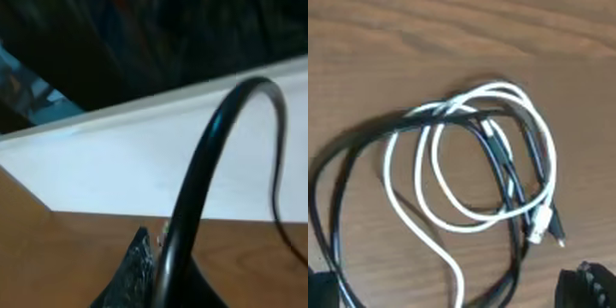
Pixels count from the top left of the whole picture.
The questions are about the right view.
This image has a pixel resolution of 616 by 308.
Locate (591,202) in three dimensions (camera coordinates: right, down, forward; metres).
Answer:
(0.101, 0.037, 0.407)

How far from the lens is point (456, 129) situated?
34.2 cm

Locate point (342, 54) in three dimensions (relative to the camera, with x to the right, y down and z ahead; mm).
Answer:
(-72, -60, 300)

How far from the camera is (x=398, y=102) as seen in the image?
0.319m

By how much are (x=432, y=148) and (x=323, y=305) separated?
0.233 m

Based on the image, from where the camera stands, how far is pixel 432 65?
1.090ft

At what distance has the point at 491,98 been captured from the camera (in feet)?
1.172

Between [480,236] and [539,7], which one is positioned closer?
[480,236]

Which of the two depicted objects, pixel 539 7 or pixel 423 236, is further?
pixel 539 7

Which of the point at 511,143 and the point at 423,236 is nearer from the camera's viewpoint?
the point at 423,236

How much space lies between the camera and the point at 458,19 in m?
0.343

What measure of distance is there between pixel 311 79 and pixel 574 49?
0.688 ft

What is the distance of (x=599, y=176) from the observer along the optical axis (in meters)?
0.411

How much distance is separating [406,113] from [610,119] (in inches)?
7.27

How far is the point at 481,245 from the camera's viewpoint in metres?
0.352

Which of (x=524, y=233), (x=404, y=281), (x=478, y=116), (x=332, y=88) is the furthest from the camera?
(x=524, y=233)

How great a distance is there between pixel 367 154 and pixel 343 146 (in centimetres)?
1.6

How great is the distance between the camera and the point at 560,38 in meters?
0.391

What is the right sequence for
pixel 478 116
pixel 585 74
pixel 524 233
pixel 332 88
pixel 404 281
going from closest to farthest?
1. pixel 332 88
2. pixel 404 281
3. pixel 478 116
4. pixel 524 233
5. pixel 585 74

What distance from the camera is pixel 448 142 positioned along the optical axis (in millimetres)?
339

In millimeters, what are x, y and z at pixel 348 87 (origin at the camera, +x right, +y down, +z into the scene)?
(-68, -40, 302)

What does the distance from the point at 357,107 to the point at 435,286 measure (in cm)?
12.5

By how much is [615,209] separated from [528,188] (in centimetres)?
9.1
